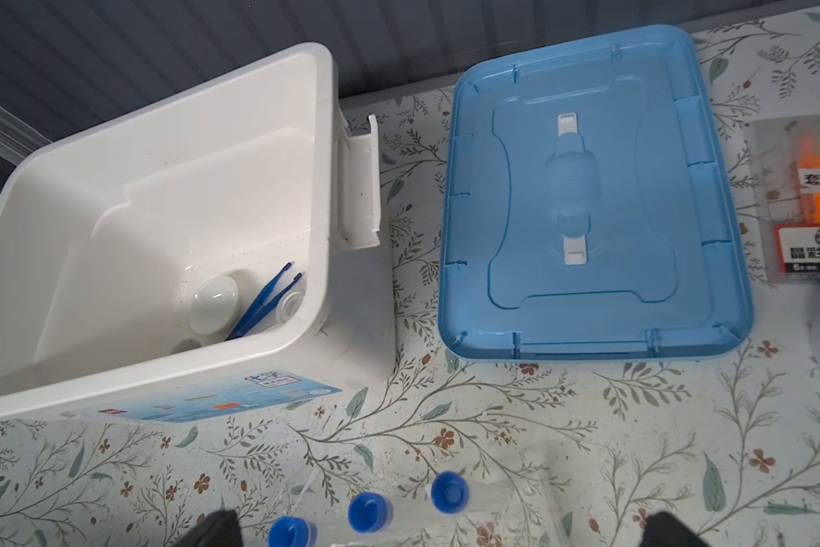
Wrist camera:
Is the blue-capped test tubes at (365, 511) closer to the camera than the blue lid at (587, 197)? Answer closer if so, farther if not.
closer
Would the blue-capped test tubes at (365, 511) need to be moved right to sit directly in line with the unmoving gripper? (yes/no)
yes
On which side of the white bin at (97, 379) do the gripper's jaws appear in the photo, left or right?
right
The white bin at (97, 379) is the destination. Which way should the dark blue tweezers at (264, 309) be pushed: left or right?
left
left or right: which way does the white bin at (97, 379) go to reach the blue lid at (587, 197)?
right
